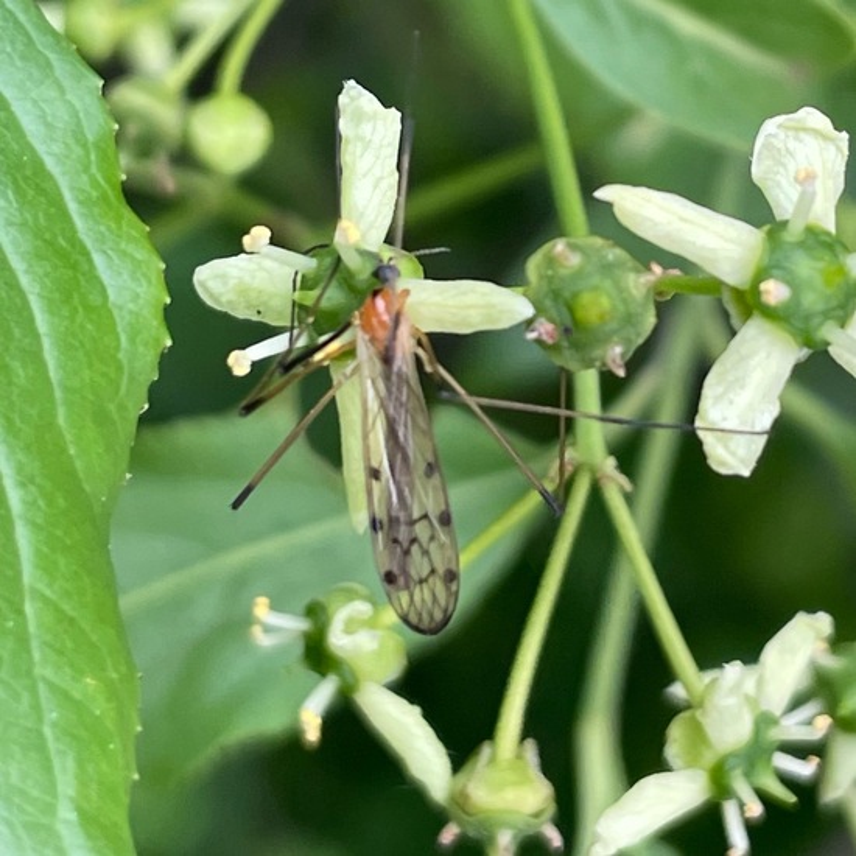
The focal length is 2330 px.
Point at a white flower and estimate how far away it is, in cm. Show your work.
Position in the image: (352, 240)
Opposite edges: (355, 523), (368, 94)
Apparent size = sqrt((368 - 355)^2 + (523 - 94)^2) = 429 px
Physical size ≈ 1.2 cm
Distance from the camera = focal length * physical size / apparent size = 2330 * 1.2 / 429 = 6.5 cm
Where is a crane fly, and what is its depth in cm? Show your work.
Position in the image: (388, 455)
Opposite edges: (375, 271), (431, 632)
Apparent size = sqrt((431 - 375)^2 + (632 - 271)^2) = 365 px
Physical size ≈ 1.0 cm
Distance from the camera = focal length * physical size / apparent size = 2330 * 1.0 / 365 = 6.4 cm
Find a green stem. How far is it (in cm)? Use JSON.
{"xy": [537, 626], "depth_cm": 6.3}
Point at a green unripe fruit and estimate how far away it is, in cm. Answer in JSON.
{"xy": [589, 304], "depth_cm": 6.1}
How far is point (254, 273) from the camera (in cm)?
6.4
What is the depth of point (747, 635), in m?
0.094
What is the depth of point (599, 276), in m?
0.061
